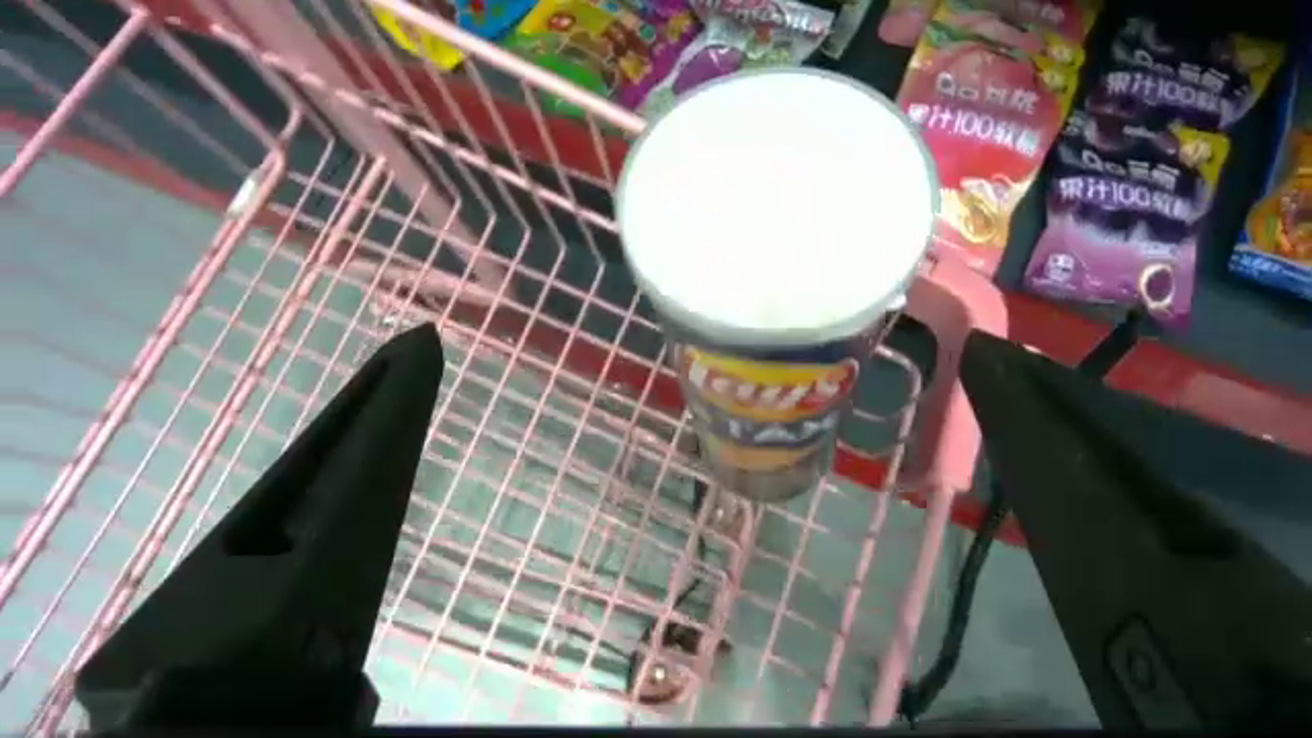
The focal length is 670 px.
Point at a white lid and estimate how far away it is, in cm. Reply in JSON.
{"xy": [775, 197], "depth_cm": 14.9}
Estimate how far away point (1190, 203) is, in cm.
47.1
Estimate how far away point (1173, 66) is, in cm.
49.8
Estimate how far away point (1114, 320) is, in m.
0.458
